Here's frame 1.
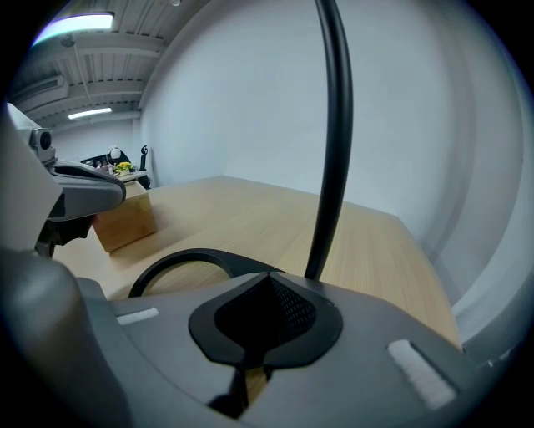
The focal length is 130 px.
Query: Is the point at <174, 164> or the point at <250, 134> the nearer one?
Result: The point at <250, 134>.
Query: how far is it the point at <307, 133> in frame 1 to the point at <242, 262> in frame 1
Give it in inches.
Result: 21.5in.
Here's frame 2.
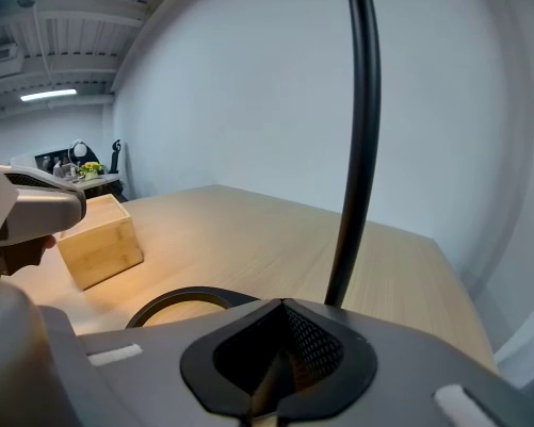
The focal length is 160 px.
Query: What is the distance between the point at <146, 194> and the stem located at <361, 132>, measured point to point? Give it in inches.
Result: 91.4in.
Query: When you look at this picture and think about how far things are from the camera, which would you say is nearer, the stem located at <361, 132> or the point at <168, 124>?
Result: The stem located at <361, 132>.
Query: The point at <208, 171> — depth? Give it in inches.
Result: 35.9in.
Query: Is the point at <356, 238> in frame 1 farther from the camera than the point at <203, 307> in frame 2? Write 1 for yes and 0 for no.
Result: 1
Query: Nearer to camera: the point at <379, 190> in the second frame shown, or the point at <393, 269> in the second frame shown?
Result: The point at <393, 269> in the second frame shown.
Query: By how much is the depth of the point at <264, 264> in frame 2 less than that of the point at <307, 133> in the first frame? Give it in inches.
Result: 8.0in.
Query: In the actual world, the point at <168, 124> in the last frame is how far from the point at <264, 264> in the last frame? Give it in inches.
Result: 54.4in.
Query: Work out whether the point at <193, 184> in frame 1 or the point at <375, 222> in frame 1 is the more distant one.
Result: The point at <193, 184> in frame 1.
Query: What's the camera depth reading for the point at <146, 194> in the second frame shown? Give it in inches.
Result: 69.9in.
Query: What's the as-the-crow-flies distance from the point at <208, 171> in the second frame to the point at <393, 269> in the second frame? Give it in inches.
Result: 37.7in.
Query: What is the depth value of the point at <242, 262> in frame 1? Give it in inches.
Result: 6.2in.
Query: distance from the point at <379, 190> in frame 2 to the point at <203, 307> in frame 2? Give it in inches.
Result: 21.8in.
